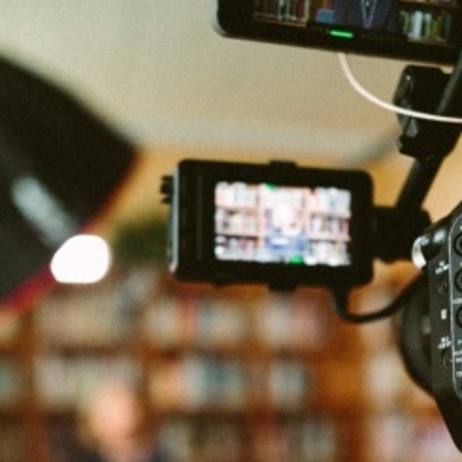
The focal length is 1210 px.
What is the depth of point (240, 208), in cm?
61.6
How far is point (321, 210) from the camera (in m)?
0.63
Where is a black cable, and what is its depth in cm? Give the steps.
Position in the image: (370, 315)
Endpoints: (334, 308), (408, 300)
Apparent size = √((408 − 334)² + (308 − 300)²) = 74 px
True size ≈ 3.9 cm
Depth = focal length × true size ÷ apparent size = 1210 × 3.9 ÷ 74 = 63.8 cm
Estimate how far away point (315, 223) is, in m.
0.63
